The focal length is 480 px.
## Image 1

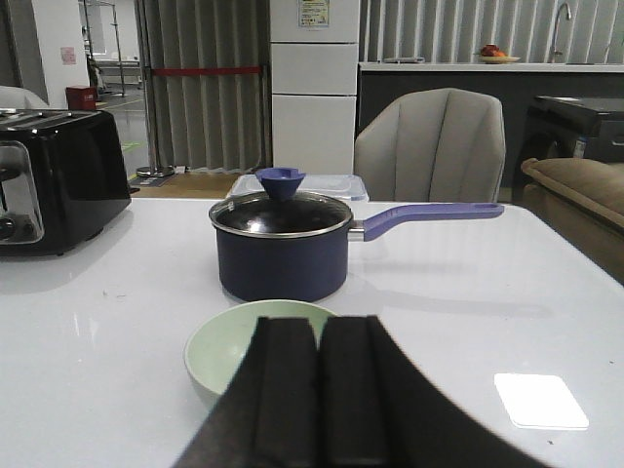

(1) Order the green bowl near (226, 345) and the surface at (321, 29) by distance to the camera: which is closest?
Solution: green bowl near (226, 345)
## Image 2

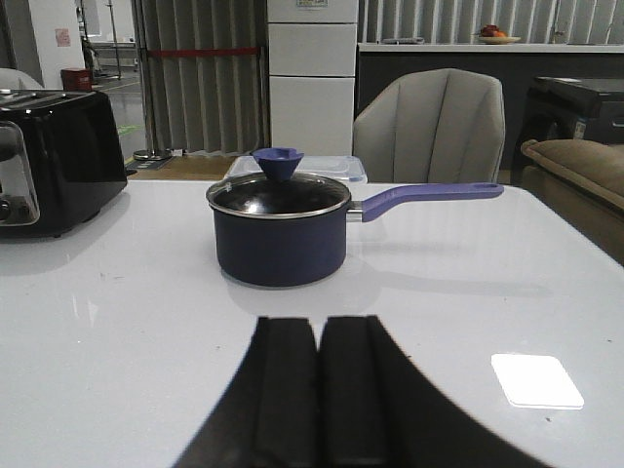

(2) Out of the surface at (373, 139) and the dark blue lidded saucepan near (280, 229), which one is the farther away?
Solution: surface at (373, 139)
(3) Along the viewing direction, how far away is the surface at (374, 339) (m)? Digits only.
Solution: 0.105
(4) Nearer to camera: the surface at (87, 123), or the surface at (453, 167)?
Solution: surface at (87, 123)
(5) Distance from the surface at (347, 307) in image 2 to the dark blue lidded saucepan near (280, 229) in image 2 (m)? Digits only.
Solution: 0.109
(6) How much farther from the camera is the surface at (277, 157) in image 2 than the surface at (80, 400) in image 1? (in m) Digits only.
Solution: 0.164
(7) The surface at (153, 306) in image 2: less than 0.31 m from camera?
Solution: no
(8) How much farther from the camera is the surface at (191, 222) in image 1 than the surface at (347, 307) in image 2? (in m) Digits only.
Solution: 0.306
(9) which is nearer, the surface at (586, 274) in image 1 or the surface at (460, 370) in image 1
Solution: surface at (460, 370) in image 1
